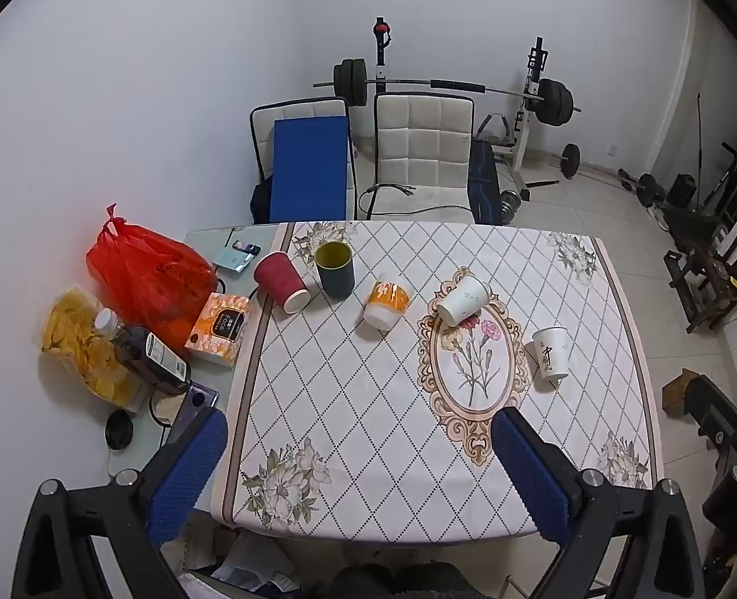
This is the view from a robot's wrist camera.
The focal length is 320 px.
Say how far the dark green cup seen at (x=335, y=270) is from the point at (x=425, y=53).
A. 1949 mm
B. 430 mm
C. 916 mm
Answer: A.
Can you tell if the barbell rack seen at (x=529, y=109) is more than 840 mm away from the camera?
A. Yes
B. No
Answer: A.
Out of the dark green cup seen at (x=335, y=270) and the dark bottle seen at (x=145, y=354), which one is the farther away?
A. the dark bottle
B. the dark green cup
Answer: B.
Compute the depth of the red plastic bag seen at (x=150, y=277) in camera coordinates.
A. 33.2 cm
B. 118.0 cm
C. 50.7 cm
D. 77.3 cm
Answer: C.
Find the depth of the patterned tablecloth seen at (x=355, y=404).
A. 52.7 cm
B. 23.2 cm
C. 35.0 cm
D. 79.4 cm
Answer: A.
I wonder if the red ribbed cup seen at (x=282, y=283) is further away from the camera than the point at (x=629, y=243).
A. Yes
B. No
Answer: B.
